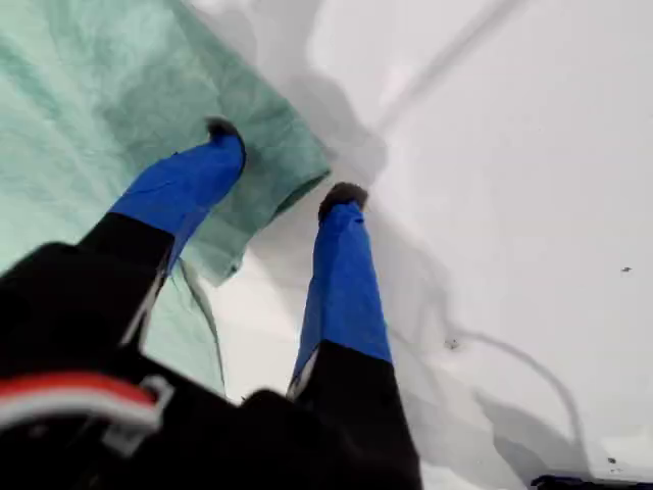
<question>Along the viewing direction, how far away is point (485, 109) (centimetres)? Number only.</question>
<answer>16.8</answer>
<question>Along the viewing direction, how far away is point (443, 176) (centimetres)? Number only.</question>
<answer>18.6</answer>
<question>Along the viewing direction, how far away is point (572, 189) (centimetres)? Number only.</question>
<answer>17.3</answer>
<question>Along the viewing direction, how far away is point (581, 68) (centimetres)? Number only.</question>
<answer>15.3</answer>
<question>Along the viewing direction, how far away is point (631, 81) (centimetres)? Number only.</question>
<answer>15.0</answer>
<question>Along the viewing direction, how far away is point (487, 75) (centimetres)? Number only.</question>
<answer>16.2</answer>
